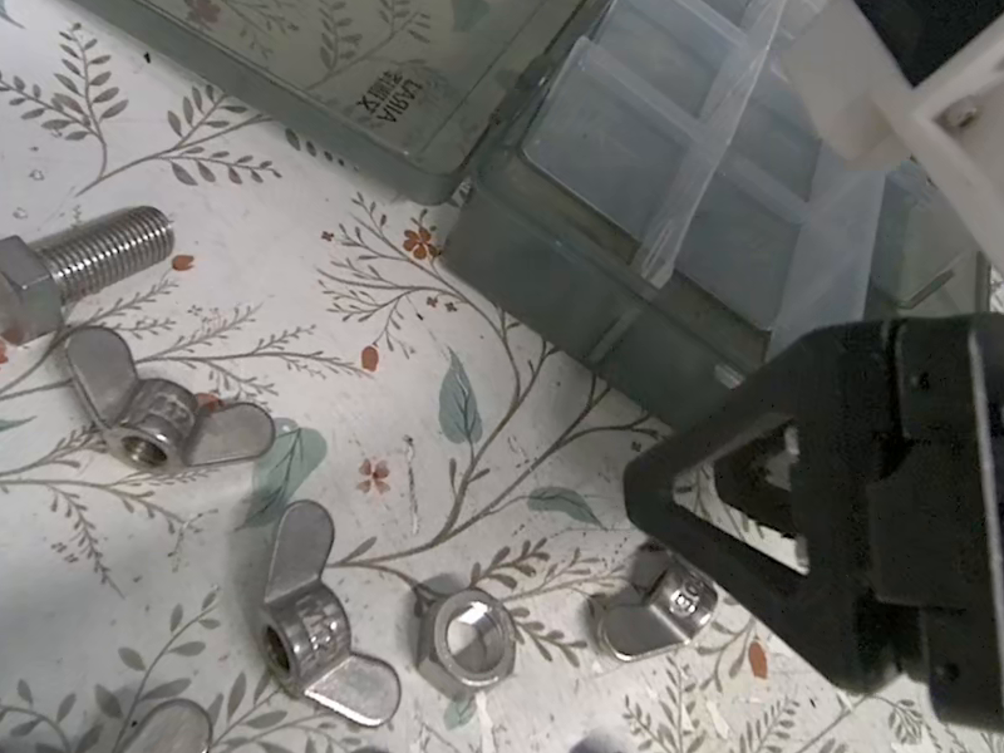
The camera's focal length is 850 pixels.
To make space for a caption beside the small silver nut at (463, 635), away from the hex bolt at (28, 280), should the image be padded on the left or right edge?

right

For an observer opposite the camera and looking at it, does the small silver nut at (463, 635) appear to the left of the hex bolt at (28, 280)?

yes

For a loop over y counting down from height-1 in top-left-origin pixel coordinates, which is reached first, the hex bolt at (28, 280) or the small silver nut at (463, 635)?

the small silver nut

